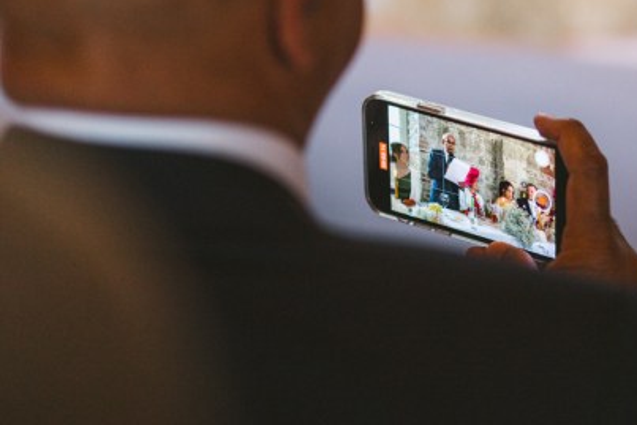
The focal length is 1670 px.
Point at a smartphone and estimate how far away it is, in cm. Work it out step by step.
Position in the image: (463, 174)
Opposite edges: (364, 133), (565, 217)
Apparent size = √((565 − 364)² + (217 − 133)²) = 218 px
Real size ≈ 14.2 cm
Distance = focal length × real size / apparent size = 1670 × 14.2 / 218 = 108.8 cm
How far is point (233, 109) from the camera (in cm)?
114.8
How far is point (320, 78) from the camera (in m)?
1.208
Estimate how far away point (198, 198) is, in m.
1.062
